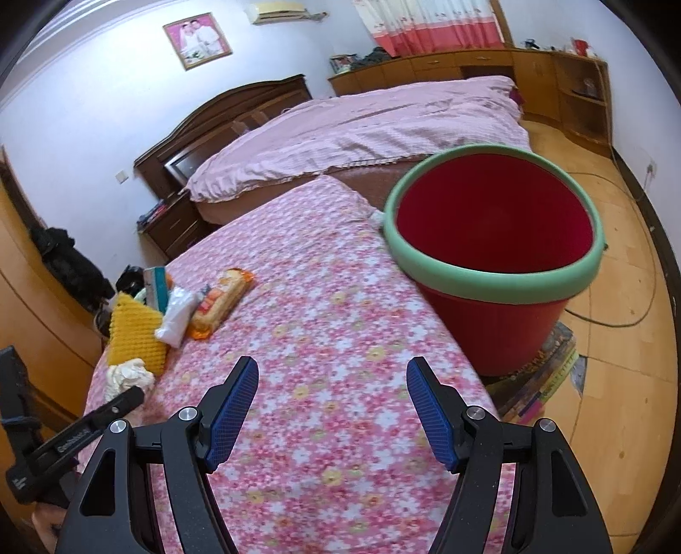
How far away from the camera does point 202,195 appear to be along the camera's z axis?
1480 mm

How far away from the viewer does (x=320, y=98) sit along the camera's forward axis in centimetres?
263.3

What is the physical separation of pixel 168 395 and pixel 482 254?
0.49 meters

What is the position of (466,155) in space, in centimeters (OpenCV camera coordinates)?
(17.4, -17.9, 28.2)

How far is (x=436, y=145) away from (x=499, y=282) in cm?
59.7

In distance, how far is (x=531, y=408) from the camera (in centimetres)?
28.2

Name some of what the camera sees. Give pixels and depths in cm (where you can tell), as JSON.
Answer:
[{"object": "red bucket", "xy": [493, 272]}, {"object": "table", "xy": [323, 341], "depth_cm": 20.6}]

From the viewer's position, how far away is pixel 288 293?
0.26 meters

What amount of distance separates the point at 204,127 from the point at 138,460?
8.192 feet

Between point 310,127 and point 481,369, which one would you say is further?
point 310,127

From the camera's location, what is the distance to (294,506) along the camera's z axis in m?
0.12

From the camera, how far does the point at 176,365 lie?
10.07 inches

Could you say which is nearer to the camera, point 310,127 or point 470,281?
point 470,281

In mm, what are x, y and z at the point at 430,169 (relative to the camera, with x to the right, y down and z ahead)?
(122, -156, 295)

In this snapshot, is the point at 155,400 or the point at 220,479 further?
the point at 155,400

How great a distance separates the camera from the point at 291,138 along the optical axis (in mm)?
1360

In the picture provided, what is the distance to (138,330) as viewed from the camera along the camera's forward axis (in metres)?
0.23

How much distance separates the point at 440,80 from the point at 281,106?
172.4 cm
